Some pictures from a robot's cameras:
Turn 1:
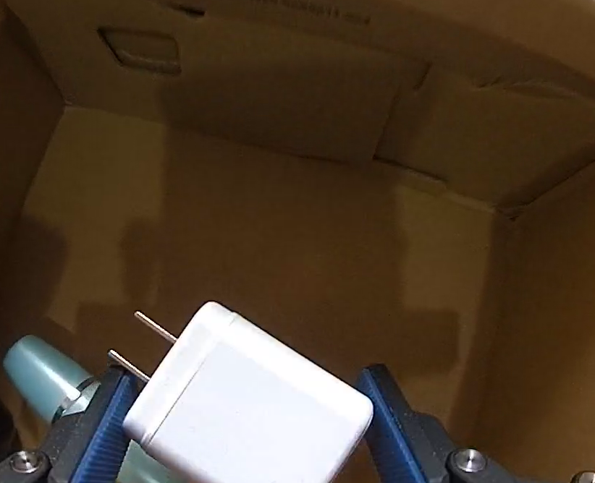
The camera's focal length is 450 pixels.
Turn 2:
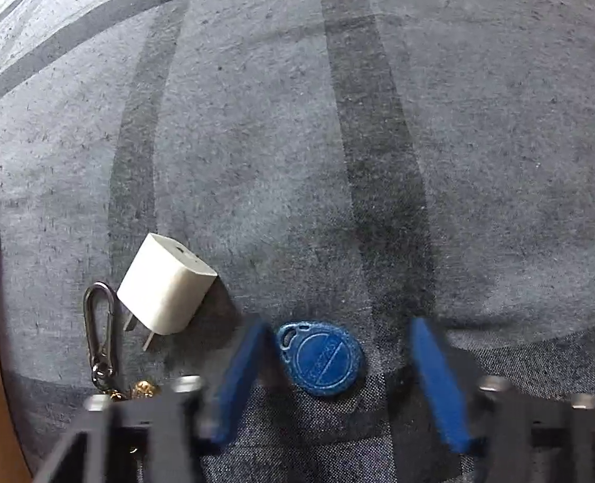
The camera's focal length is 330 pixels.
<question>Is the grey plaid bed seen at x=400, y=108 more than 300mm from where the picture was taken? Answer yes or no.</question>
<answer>no</answer>
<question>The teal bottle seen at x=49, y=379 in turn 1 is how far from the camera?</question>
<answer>132mm</answer>
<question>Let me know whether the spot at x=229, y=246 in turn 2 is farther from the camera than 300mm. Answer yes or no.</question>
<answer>no</answer>
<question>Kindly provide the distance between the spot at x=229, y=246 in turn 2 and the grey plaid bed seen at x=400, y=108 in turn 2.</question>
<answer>92mm</answer>
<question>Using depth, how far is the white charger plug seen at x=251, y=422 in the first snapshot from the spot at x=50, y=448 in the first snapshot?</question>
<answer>46mm</answer>
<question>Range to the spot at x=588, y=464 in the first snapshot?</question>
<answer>89mm</answer>
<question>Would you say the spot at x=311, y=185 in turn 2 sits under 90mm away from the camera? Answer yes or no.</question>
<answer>no</answer>
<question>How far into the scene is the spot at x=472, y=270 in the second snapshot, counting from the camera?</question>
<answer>107mm</answer>
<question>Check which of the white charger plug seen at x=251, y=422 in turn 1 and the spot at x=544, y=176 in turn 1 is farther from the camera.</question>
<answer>the spot at x=544, y=176 in turn 1</answer>
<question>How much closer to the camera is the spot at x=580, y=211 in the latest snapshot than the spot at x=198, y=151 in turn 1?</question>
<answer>75mm</answer>
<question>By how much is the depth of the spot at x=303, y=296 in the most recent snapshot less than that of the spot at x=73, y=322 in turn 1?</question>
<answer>42mm</answer>
